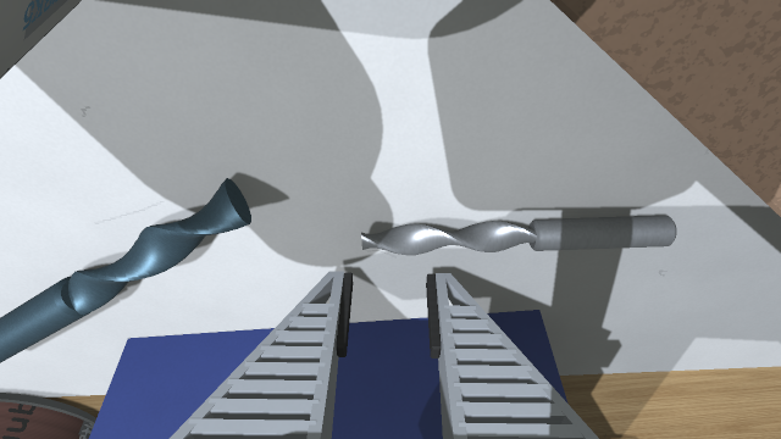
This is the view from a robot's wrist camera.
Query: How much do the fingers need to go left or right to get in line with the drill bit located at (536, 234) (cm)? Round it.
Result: 4 centimeters right
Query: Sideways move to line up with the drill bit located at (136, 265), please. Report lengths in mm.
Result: 62 millimeters left
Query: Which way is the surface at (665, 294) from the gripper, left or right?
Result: right
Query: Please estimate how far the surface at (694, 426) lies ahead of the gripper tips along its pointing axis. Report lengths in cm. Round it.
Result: about 2 centimeters
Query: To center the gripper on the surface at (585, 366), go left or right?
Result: right
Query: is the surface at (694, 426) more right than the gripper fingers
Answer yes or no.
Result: yes
